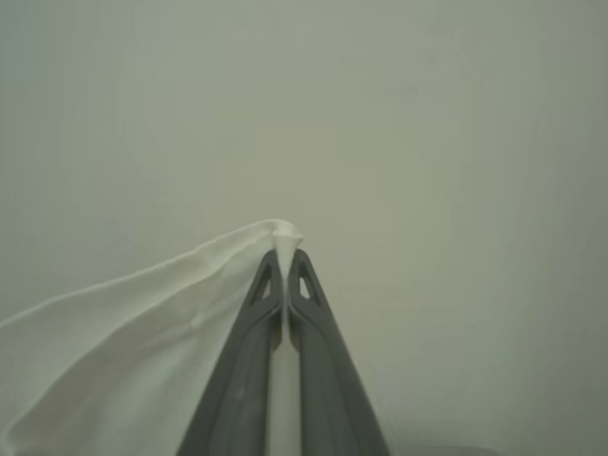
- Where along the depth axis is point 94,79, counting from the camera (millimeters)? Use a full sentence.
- Point 94,79 has a depth from the camera of 440 millimeters.
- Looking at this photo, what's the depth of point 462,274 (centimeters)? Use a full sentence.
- Point 462,274 appears at a camera distance of 49 centimeters.
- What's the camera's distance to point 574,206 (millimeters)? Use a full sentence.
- Point 574,206 lies at roughly 473 millimeters from the camera.
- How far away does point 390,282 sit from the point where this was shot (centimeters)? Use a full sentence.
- The z-distance from the camera to point 390,282 is 49 centimeters.
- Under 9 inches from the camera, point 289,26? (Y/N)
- N.
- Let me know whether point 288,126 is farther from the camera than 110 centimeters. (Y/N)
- N.
